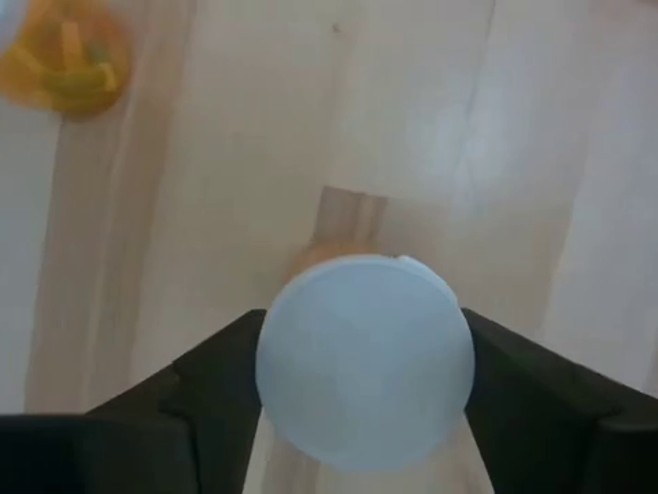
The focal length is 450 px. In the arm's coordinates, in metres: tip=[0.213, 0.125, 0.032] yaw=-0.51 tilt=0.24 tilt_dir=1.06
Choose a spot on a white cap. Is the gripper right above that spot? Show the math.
White cap: at (365, 372)
Spot straight below the gripper: (359, 325)
Gap right in the image ≈ -0.001 m
Gap up in the image ≈ -0.003 m
Image right, in the arm's axes = (cos(yaw), sin(yaw)) = (cos(-0.51), sin(-0.51)) = (0.873, -0.488)
Image up, in the arm's axes = (-sin(yaw), cos(yaw)) = (0.488, 0.873)
Move = gap right × image right + gap up × image up = -0.001 × (0.873, -0.488) + (-0.003) × (0.488, 0.873) = (-0.002, -0.002) m
Target = tip + move = (0.213, 0.125) + (-0.002, -0.002) = (0.211, 0.123) m
Distance to move = √((-0.002)² + (-0.002)²) = 0.003 m
Lined up (within 0.02 m)? 0.003 < 0.02, so yes
